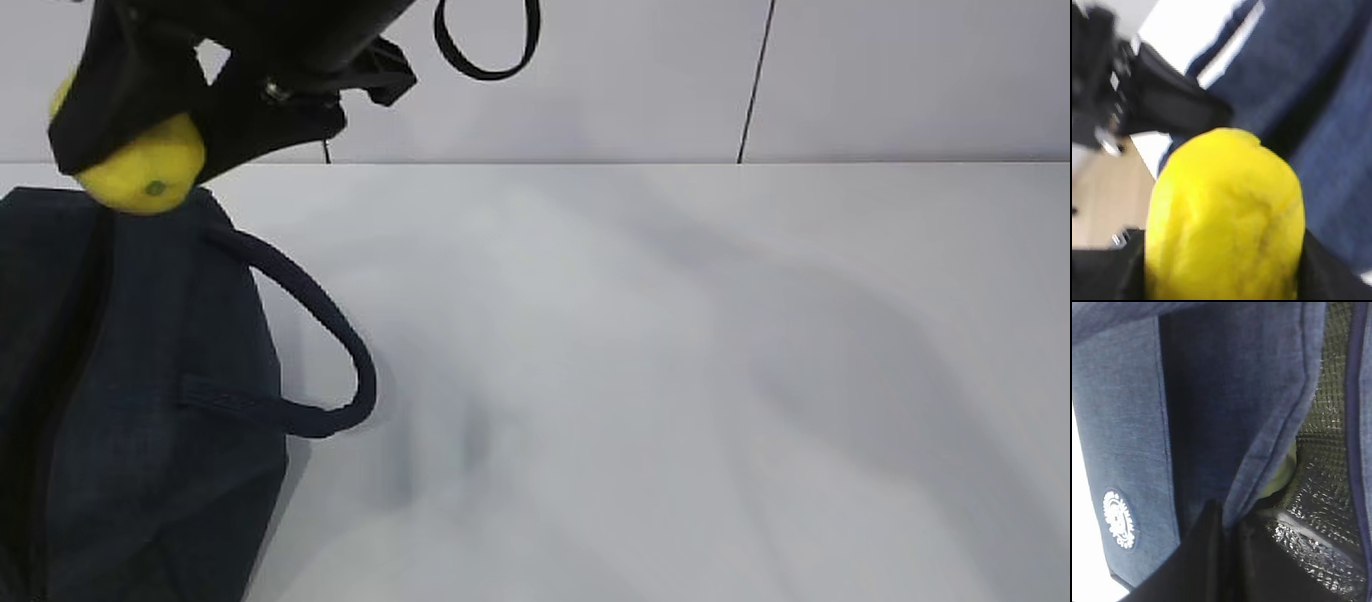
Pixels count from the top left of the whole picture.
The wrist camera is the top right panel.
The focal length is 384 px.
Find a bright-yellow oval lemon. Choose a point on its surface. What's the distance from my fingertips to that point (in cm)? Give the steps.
Where the fingertips would meet: at (1220, 255), depth ≈ 12.1 cm
Bright-yellow oval lemon: at (1223, 247), depth ≈ 9.9 cm
Ahead = object depth - fingertip depth = 9.9 - 12.1 = -2.2 cm
Right of the fingertips ≈ 0.1 cm
Down from the fingertips ≈ -0.7 cm
Straight-line distance = √(ahead² + right² + down²) = √((-2.2)² + 0.1² + (-0.7)²) = 2.3 cm
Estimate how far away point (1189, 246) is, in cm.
9.7
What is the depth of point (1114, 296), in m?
0.080
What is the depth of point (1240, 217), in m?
0.099
